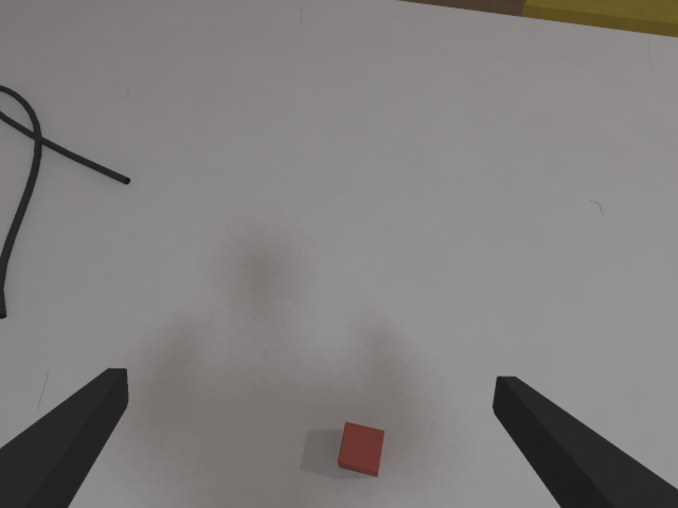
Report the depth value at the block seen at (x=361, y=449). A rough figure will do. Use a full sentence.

The depth of the block seen at (x=361, y=449) is 23 cm.

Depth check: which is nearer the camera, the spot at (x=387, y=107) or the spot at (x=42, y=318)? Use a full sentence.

Comparing how far the spot at (x=387, y=107) and the spot at (x=42, y=318) are from the camera, the nearer is the spot at (x=42, y=318).

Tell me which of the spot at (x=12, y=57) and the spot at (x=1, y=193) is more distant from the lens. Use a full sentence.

Comparing the spot at (x=1, y=193) and the spot at (x=12, y=57), the more distant object is the spot at (x=12, y=57).

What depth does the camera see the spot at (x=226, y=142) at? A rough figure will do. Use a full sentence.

Measured from the camera, the spot at (x=226, y=142) is 37 cm away.

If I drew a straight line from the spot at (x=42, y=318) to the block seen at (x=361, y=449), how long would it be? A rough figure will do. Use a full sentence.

A string stretched from the spot at (x=42, y=318) to the block seen at (x=361, y=449) would measure 22 cm.

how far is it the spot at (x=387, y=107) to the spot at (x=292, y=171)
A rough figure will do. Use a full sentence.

Measured in 3D, the distance from the spot at (x=387, y=107) to the spot at (x=292, y=171) is 9 cm.

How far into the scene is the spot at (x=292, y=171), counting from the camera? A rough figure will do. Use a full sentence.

From the lens, the spot at (x=292, y=171) is about 35 cm away.

